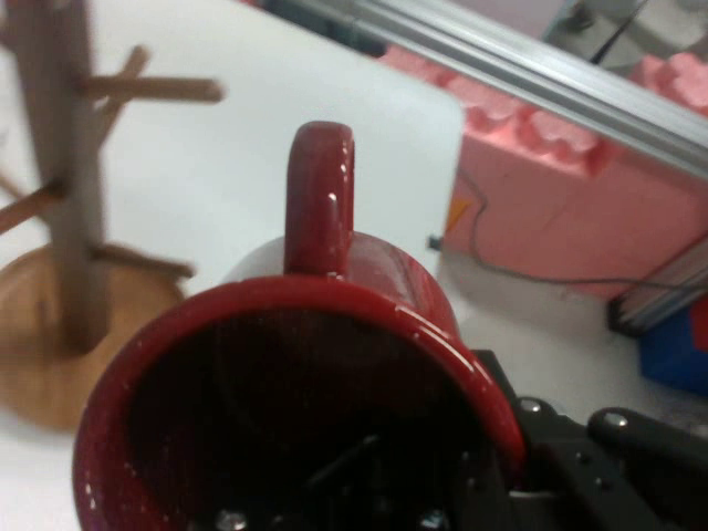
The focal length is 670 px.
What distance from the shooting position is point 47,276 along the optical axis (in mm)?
486

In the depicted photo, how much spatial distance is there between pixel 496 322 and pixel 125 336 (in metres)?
1.007

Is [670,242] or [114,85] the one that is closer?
[114,85]

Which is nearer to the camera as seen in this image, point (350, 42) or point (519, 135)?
point (350, 42)

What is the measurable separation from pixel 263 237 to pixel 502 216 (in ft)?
2.585

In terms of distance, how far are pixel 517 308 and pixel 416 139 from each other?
0.802m

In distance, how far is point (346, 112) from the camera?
68.1 centimetres

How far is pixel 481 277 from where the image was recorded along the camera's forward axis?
142.1 cm

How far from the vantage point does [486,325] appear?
1.369 m

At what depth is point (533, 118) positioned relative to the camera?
1133 mm

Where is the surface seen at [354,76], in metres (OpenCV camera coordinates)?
(0.000, -0.200, 0.712)

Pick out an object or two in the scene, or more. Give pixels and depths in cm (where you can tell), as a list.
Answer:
- mug tree (66, 221): 33.1 cm
- red mug (300, 387)

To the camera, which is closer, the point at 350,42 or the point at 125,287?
the point at 125,287

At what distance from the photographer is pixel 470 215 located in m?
1.284

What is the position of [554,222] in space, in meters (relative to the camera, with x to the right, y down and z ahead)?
(0.376, -0.079, 1.263)

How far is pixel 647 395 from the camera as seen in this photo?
1411mm

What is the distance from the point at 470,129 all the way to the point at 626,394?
67.8cm

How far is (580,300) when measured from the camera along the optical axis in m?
1.475
